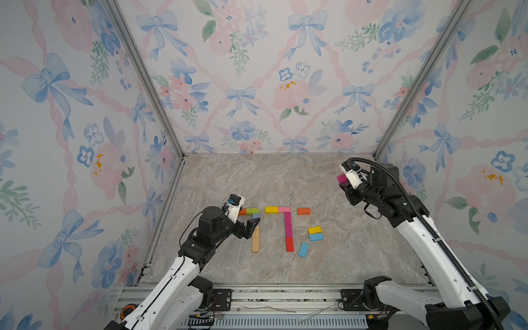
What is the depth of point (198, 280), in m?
0.681
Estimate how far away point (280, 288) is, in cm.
79.5
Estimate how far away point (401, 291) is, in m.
0.571
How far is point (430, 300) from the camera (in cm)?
49.6
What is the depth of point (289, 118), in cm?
109.1
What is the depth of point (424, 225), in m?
0.467
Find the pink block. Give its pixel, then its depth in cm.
(281, 209), 99.1 cm
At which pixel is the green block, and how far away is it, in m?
(249, 211), 0.983 m
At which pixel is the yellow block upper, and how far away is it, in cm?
(268, 209), 98.7 cm
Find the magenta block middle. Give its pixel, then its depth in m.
(288, 219), 0.970 m
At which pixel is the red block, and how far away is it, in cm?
(290, 246), 88.6 cm
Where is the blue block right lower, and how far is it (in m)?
(313, 237), 0.912 m
